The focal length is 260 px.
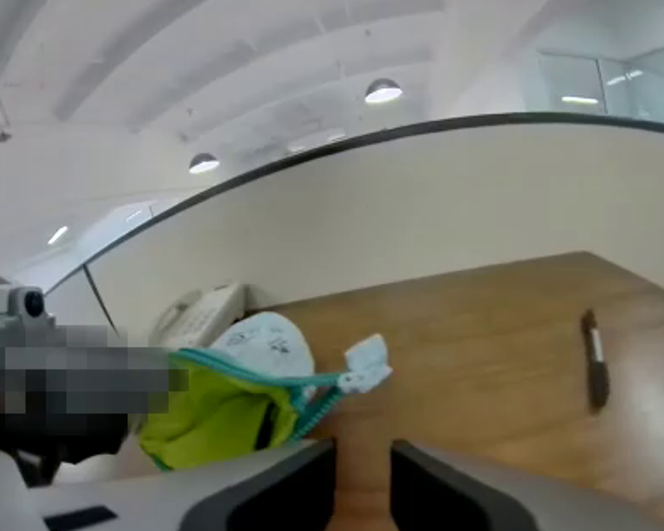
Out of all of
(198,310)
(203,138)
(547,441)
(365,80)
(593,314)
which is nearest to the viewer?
(547,441)

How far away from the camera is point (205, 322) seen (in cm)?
41.8

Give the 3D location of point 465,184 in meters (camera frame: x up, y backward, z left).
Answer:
(0.149, -0.415, -0.229)

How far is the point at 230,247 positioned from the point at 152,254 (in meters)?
0.23

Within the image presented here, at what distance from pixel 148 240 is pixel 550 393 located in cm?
77.0

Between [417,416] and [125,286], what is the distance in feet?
2.61

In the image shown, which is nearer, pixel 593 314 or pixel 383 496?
pixel 383 496

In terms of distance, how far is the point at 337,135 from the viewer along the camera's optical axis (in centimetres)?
459.6

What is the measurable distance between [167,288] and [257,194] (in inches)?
13.44

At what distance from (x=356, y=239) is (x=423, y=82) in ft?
15.38

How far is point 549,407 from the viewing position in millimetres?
134

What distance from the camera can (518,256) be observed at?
422 mm

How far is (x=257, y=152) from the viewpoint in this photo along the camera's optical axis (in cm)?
475.2

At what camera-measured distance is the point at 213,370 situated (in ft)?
0.46

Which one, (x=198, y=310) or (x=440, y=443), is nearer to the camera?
(x=440, y=443)

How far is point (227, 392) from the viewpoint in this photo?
0.473ft

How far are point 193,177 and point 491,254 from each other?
5.46 metres

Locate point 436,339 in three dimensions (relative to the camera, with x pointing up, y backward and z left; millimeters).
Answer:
(-83, -269, -120)

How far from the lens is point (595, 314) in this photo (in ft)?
0.69

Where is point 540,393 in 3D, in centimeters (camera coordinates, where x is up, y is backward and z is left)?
(-9.8, -14.9, -16.8)

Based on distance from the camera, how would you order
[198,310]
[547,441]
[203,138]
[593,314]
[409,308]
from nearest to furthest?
[547,441] → [593,314] → [409,308] → [198,310] → [203,138]

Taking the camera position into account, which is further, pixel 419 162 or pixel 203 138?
pixel 203 138

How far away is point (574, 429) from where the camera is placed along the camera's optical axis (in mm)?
107
